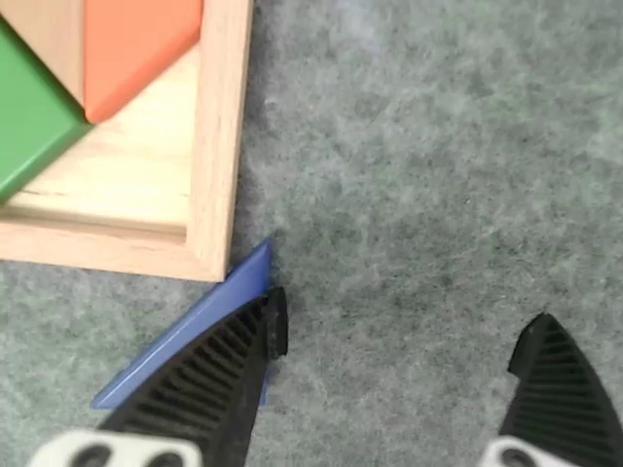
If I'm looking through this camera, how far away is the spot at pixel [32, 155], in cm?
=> 10.9 centimeters, roughly.
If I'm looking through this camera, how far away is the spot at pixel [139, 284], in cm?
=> 12.9 centimeters, roughly.
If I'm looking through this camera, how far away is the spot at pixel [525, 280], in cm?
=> 13.0 centimeters, roughly.
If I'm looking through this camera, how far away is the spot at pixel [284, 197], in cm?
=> 12.3 centimeters, roughly.
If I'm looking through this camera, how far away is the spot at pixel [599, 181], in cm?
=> 12.3 centimeters, roughly.
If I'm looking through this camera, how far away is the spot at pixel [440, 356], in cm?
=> 13.6 centimeters, roughly.
